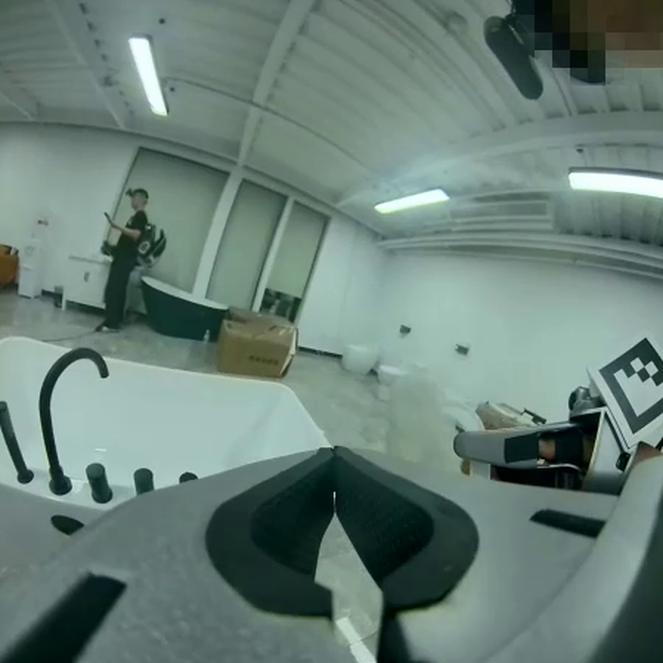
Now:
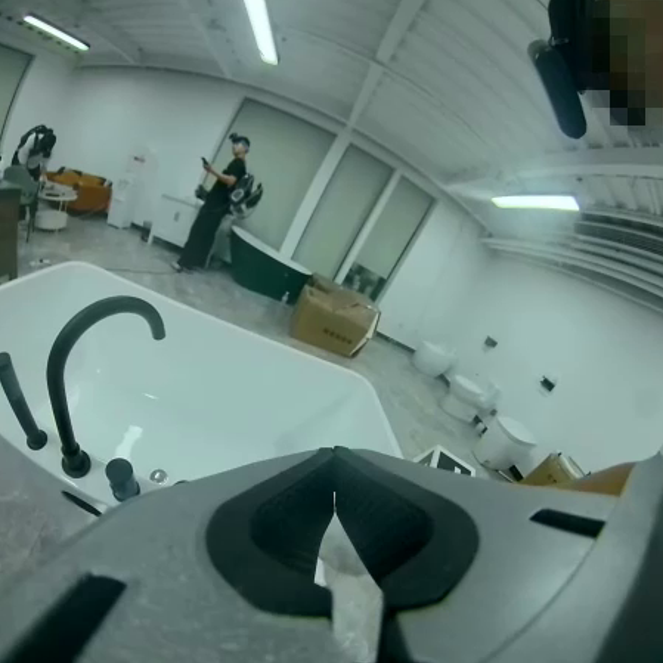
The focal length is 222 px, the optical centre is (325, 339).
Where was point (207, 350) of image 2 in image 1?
[142, 394]
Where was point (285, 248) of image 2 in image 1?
[198, 289]
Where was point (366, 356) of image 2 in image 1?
[297, 371]
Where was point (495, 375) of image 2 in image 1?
[416, 356]
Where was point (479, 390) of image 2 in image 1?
[404, 373]
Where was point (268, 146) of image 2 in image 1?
[166, 194]
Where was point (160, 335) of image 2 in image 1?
[106, 376]
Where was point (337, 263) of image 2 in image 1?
[250, 293]
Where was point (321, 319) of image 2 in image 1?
[244, 348]
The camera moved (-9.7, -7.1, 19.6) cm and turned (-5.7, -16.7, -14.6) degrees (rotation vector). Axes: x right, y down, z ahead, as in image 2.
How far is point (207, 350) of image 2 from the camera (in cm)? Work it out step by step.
Same point in image 1: (142, 394)
Lens distortion: too large to triangulate
Depth ≈ 83.0 cm
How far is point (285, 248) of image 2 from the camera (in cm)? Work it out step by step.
Same point in image 1: (198, 289)
Lens distortion: too large to triangulate
Depth ≈ 317.3 cm
